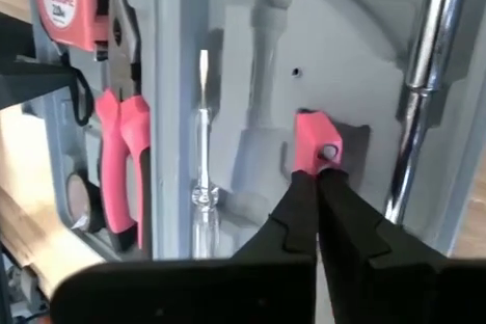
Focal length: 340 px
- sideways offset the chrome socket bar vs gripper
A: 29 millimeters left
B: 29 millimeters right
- B
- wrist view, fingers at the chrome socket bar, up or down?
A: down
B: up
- B
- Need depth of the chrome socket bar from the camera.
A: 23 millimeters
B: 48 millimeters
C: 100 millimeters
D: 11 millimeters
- C
